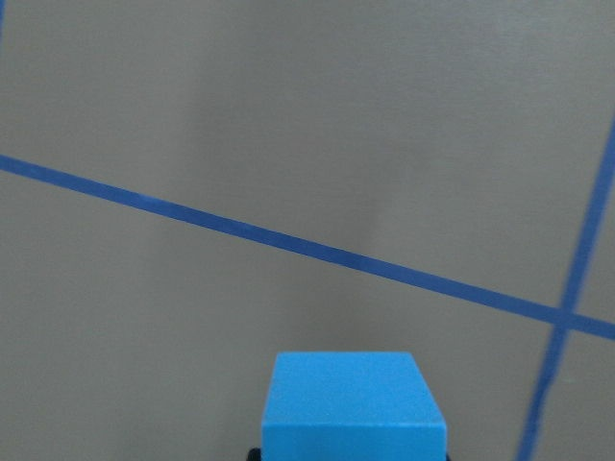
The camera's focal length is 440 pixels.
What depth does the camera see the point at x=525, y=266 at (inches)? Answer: 10.6in
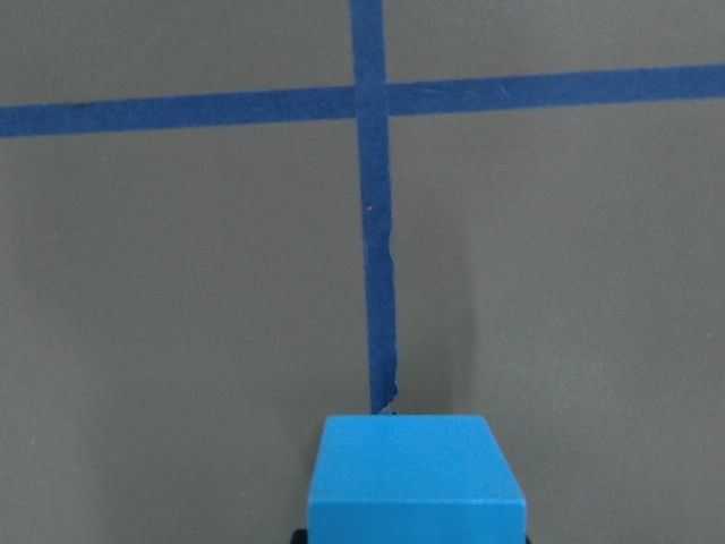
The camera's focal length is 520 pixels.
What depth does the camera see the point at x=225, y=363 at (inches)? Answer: 7.3in
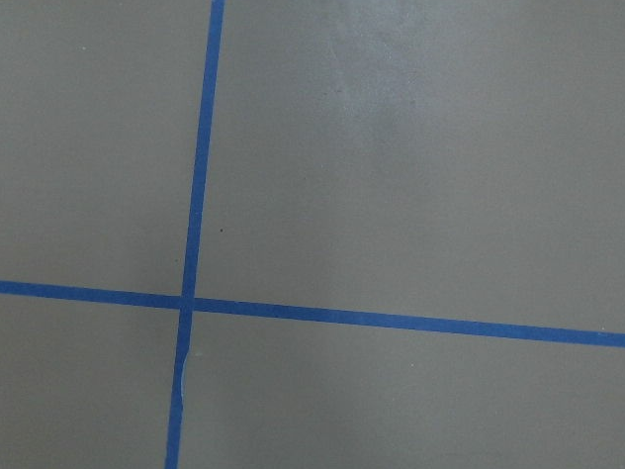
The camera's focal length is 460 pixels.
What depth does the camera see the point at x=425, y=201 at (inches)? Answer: 13.8in
